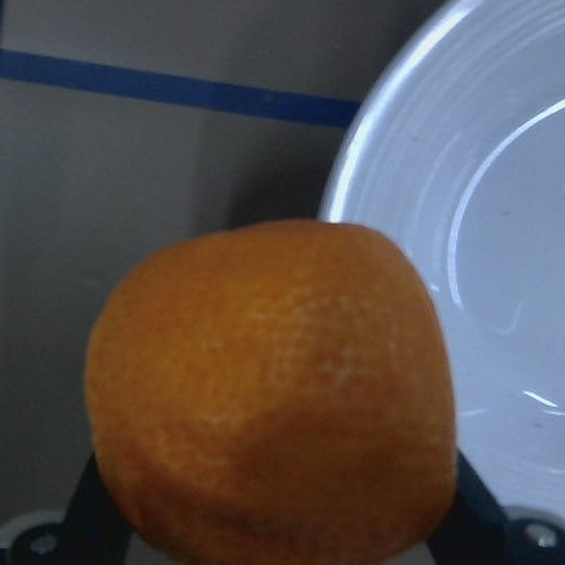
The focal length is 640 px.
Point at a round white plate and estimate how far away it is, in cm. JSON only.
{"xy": [499, 152], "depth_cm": 22.3}
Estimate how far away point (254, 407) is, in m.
0.120
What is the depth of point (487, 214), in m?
0.228
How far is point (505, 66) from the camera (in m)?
0.204
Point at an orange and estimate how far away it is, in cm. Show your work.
Pixel: (269, 386)
Endpoints: (89, 408), (449, 384)
Size in the image = √((449 − 89)² + (408 − 384)²) = 361 px
Physical size ≈ 7.4 cm
Depth = focal length × physical size / size in the image = 640 × 7.4 / 361 = 13.1 cm
